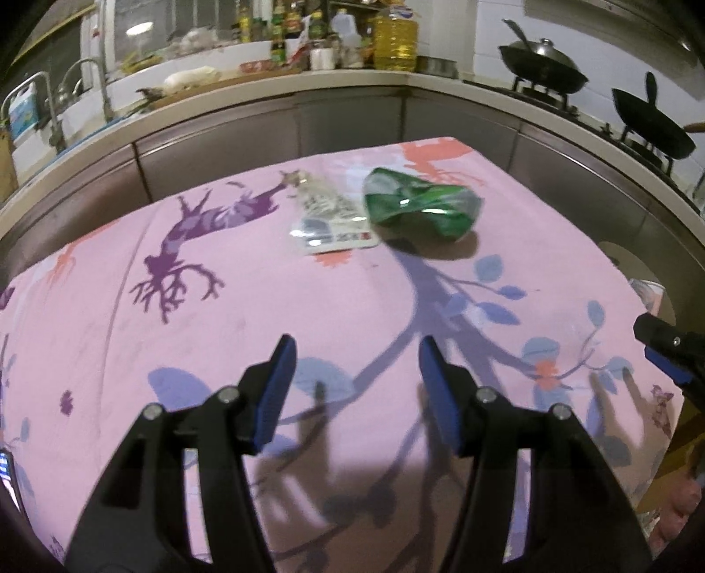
Next: the spot at 451,415 or the spot at 371,45, which is closer to the camera?
Answer:
the spot at 451,415
In terms of distance from the camera, does the spot at 258,397 exceed the spot at 268,295? Answer yes or no.
Answer:
no
Could you estimate how far the spot at 160,457 is from the camera?
Answer:
46 millimetres
Give me the difference in range between the spot at 368,109 and the spot at 279,247, the first being farther.
Answer:
428 millimetres
Checking: how far is the spot at 368,109 from the spot at 268,295?
Answer:
691 millimetres
what's the real distance the spot at 451,415 to the spot at 258,397
Answer:
61 millimetres
